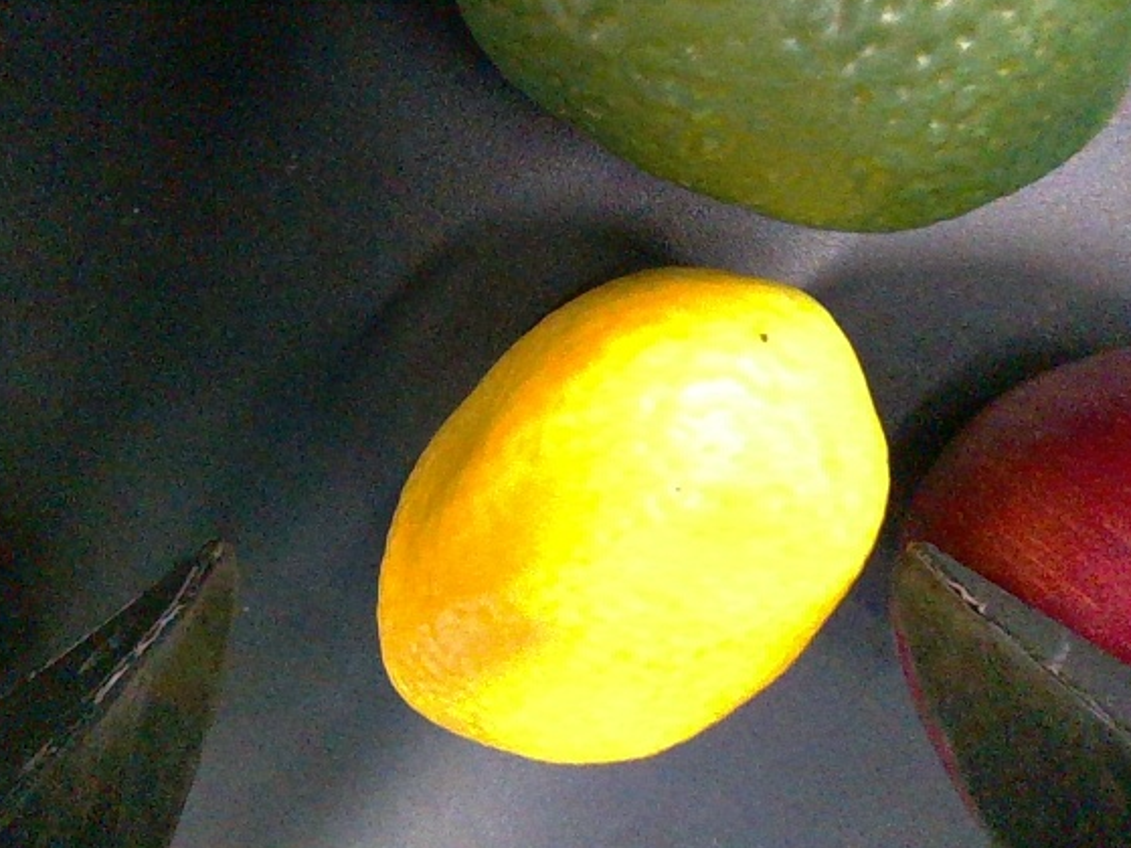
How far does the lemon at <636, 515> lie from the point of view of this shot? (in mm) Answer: 94 mm
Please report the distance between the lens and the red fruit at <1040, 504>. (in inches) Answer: 3.8 in
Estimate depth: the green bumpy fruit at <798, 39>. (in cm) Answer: 7.1 cm
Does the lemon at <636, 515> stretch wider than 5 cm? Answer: yes
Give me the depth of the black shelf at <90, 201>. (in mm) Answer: 137 mm
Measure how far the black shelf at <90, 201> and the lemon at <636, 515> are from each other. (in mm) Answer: 107 mm
